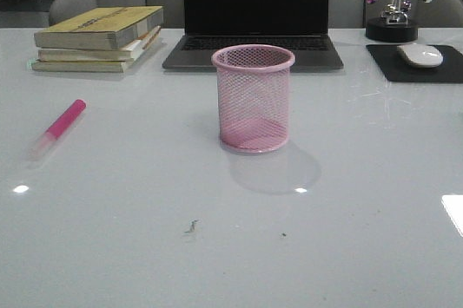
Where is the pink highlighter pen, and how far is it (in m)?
(41, 151), 0.456 m
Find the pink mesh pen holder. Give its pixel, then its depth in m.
(254, 80), 0.429 m
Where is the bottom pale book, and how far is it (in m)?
(56, 66), 0.712 m
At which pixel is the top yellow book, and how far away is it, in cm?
(85, 30), 70.2 cm
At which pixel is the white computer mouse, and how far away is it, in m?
(417, 55), 0.704 m
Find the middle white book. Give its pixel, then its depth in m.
(126, 51), 0.709 m
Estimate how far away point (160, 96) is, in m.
0.62
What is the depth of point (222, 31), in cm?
89.7
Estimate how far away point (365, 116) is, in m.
0.55
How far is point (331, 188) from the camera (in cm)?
40.9
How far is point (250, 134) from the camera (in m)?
0.45
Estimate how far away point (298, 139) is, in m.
0.50
